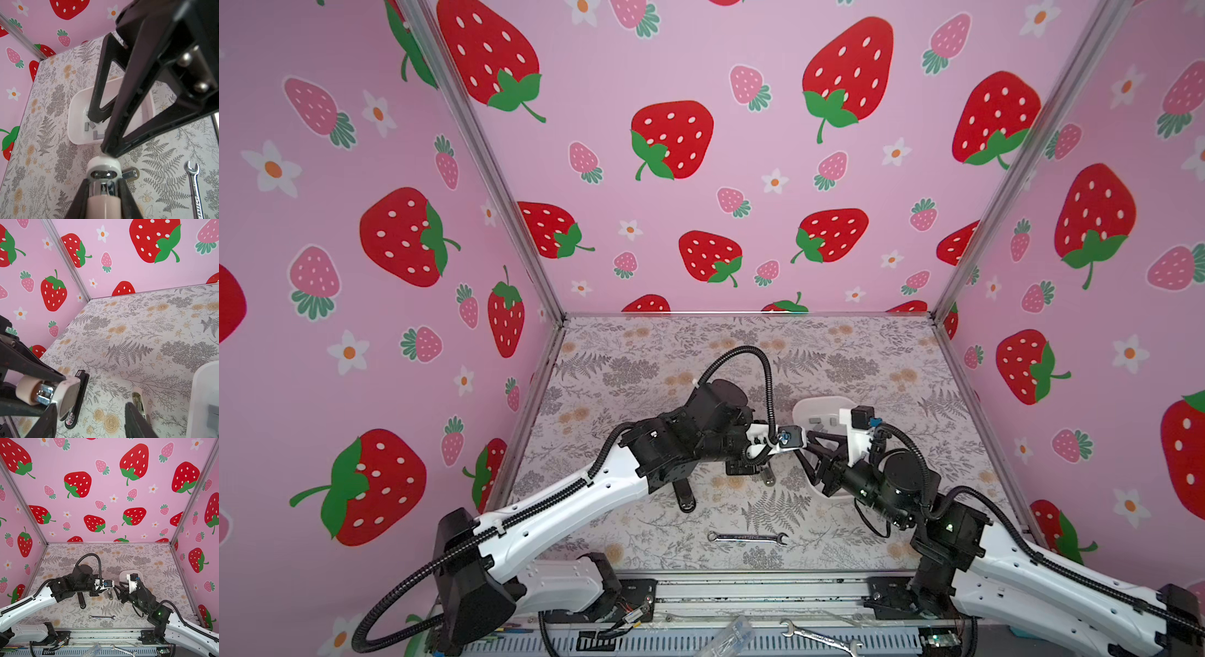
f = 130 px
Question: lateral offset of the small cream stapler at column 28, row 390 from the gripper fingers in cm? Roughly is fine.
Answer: left 5 centimeters

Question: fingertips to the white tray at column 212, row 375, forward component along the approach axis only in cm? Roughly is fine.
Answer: approximately 12 centimeters

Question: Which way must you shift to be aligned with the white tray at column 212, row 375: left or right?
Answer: right

